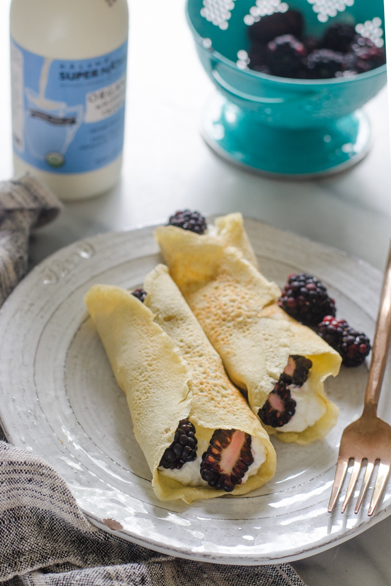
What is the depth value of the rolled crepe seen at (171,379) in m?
around 0.411 m
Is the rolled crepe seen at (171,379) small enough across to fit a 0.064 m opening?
yes
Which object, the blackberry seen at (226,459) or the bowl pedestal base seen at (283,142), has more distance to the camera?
the bowl pedestal base
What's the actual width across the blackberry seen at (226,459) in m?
around 0.020 m
